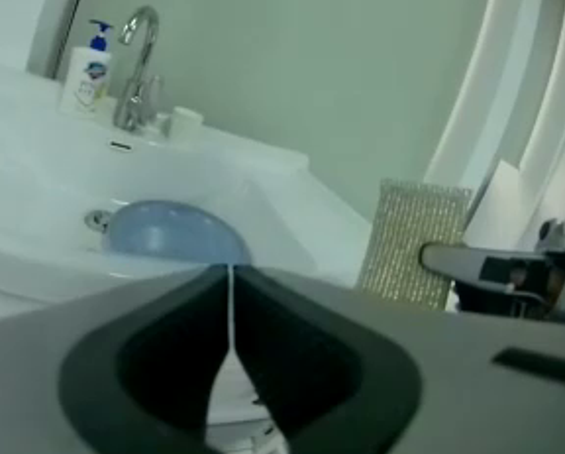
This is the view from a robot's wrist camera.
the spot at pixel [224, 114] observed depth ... 82.3 centimetres
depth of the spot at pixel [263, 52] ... 76.0 centimetres
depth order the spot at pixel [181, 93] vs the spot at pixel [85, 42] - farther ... The spot at pixel [181, 93]
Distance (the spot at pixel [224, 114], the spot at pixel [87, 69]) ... 45.5 centimetres
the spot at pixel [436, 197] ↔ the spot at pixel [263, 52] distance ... 70.9 centimetres
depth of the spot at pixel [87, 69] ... 41.3 centimetres
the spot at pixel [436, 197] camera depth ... 27.7 centimetres
